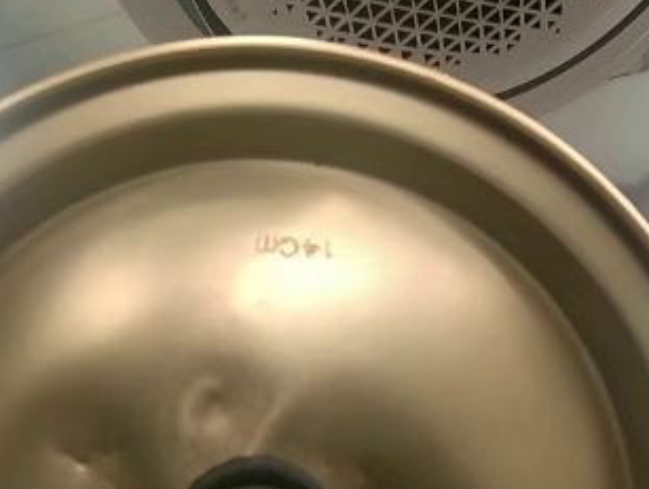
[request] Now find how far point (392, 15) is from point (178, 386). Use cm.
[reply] 110.7 centimetres.
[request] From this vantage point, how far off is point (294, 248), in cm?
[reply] 15.1 centimetres.
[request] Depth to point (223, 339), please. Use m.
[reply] 0.149 metres.
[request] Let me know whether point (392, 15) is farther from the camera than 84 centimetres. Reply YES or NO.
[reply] YES.
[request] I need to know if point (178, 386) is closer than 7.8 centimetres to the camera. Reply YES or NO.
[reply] NO.
